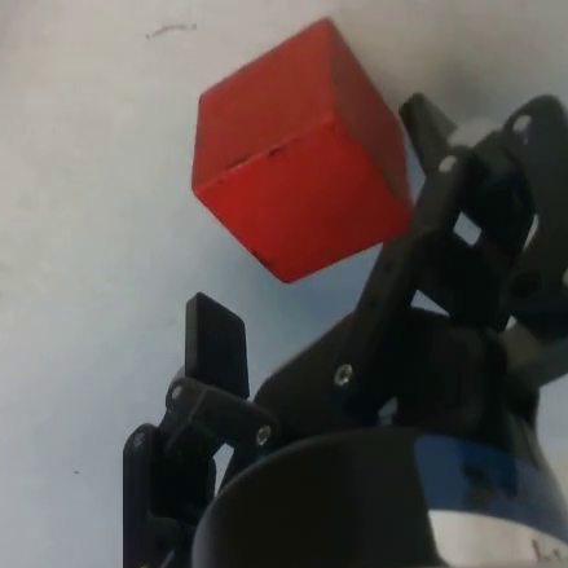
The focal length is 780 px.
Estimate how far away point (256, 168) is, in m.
0.208
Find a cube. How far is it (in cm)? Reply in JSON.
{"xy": [302, 150], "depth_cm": 20.3}
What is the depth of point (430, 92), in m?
0.254
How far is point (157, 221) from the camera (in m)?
0.302
